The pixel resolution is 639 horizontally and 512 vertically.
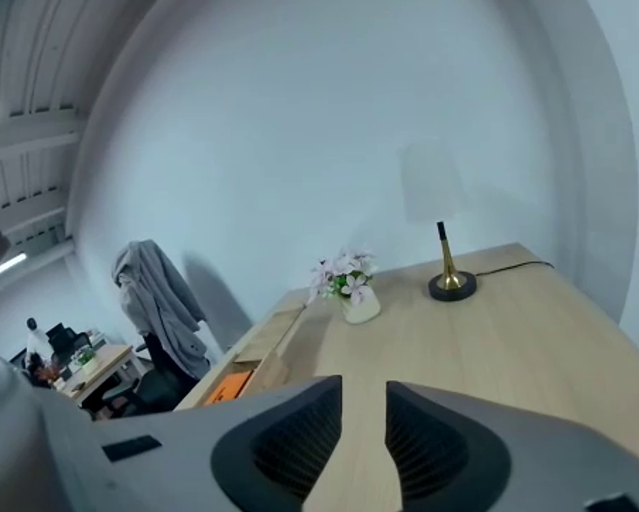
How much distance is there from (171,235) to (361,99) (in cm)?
132.7

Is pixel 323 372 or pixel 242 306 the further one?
pixel 242 306

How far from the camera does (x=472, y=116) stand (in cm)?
53.6

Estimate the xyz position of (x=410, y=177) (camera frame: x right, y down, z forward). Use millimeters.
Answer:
(196, -179, 433)

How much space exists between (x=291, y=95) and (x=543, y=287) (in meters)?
1.046

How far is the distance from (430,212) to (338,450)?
48.3 centimetres

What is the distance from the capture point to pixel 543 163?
1.525 ft

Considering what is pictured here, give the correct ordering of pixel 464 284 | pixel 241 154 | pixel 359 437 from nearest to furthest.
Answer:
pixel 359 437, pixel 464 284, pixel 241 154

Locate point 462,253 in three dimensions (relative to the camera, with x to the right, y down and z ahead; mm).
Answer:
(526, -16, 678)

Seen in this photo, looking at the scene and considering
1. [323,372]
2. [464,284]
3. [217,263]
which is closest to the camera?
[323,372]

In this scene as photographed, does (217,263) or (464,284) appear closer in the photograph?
(464,284)

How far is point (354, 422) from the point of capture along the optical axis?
0.278 meters

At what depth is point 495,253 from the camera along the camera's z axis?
574 mm

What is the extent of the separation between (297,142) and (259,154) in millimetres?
188

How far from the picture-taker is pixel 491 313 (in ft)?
1.164

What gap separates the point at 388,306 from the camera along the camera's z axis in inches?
22.34

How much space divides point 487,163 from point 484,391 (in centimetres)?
70.8

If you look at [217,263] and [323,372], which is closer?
[323,372]

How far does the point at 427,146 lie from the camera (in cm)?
39.0

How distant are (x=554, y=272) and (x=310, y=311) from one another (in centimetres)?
76.1

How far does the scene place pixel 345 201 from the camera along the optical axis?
80.6 cm

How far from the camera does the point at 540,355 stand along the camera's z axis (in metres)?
0.206

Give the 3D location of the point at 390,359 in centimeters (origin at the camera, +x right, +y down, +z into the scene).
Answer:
(13.5, 20.6, 37.4)
